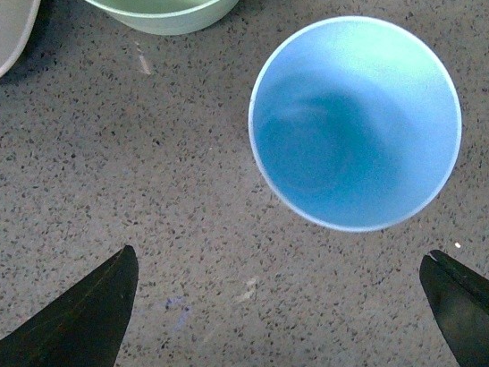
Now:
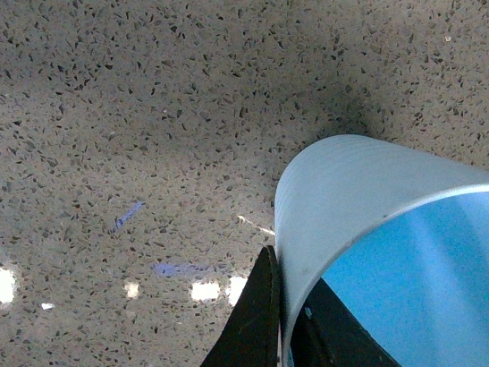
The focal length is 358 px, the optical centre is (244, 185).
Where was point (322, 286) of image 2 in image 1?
on the gripper
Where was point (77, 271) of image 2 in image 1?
out of view
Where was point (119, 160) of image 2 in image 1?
[398, 333]
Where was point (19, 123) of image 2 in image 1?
[337, 304]
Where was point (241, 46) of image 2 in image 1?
[482, 259]
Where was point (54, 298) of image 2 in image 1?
out of view
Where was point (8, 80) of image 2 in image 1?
[334, 276]
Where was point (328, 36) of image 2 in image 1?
out of view
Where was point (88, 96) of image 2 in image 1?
[382, 288]
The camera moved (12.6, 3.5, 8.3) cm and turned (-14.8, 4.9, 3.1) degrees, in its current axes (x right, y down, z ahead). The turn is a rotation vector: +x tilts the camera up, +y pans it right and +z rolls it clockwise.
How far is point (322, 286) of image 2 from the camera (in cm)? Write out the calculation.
Same point in image 1: it moves with the camera, so can't triangulate
Depth ≈ 8.0 cm
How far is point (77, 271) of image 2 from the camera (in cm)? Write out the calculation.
Same point in image 1: out of view, so can't triangulate
Depth ≈ 15.2 cm
